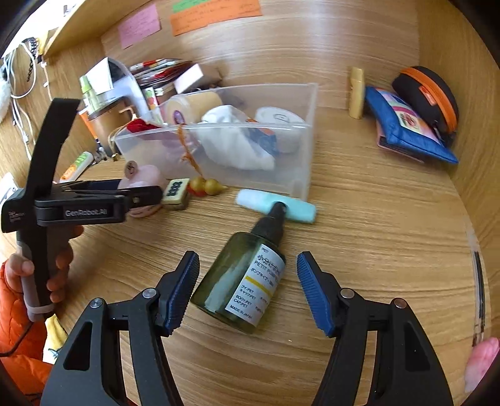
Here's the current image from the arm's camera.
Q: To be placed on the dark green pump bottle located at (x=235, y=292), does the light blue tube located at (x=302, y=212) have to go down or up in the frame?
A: down
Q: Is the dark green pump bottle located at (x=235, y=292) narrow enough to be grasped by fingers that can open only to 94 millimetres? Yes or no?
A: yes
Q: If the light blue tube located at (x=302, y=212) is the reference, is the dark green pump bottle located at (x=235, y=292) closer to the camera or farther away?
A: closer
